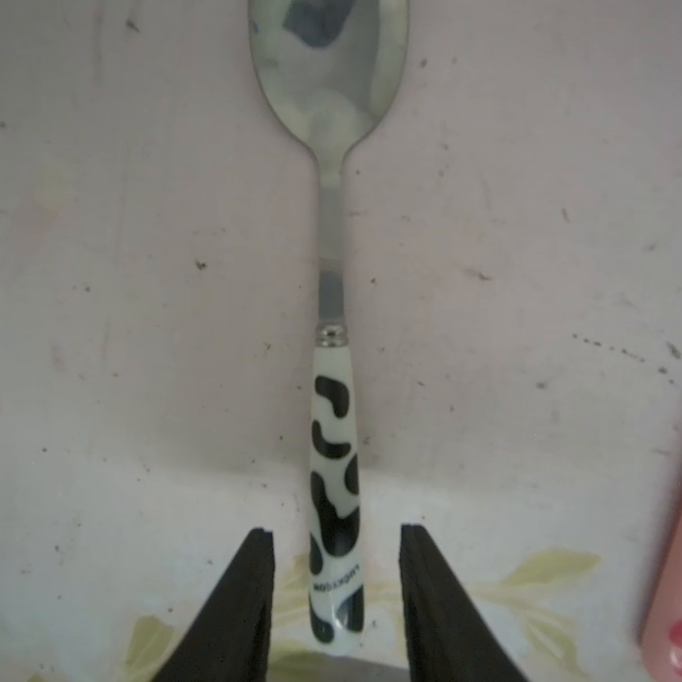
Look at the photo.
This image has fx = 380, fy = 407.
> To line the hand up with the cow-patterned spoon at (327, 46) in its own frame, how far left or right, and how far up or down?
Left: 3 mm / up: 105 mm
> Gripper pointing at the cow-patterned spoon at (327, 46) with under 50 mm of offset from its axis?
No
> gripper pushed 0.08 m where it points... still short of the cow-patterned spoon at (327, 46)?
No
